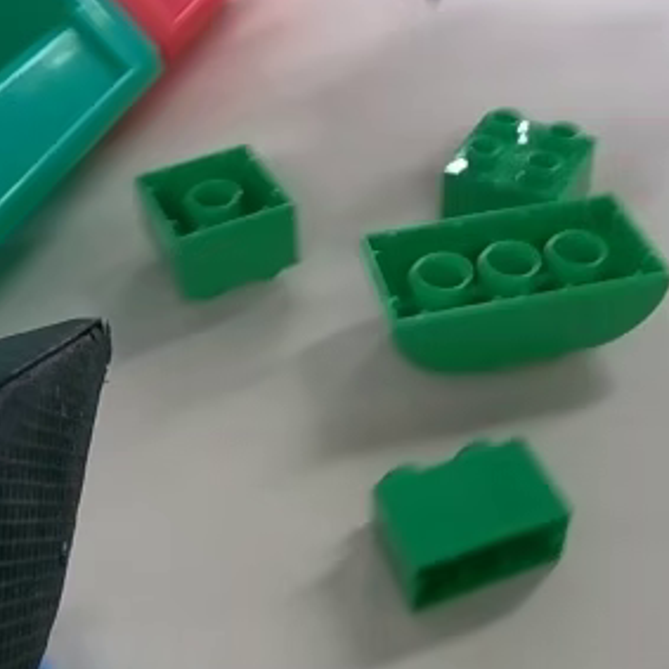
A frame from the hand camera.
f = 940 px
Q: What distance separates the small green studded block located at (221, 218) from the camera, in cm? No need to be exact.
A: About 23 cm.
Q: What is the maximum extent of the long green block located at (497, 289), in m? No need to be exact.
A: Looks like 0.06 m.
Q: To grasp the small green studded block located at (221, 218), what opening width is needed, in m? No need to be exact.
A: About 0.03 m across.
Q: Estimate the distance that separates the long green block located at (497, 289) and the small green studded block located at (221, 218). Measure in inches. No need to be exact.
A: Somewhere around 3 in.
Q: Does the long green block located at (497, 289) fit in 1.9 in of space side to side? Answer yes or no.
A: Yes.
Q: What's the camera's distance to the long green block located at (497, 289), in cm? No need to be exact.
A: 21 cm or so.
